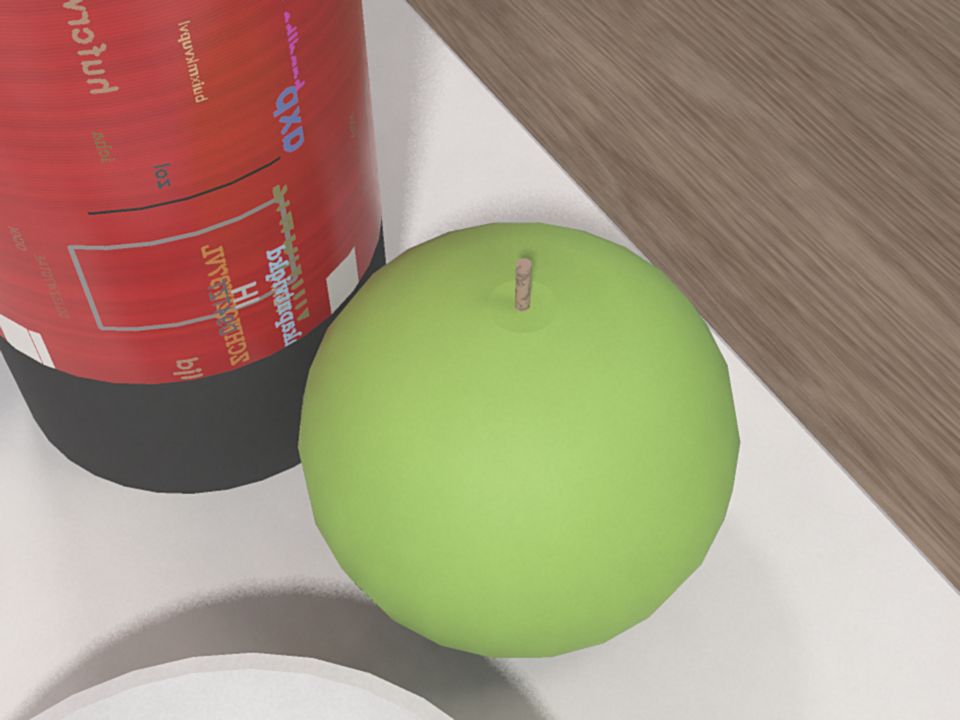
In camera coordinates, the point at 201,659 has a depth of 0.22 m.
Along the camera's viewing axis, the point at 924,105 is 1.77 m out.
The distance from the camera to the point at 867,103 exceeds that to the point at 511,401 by 1.57 m.
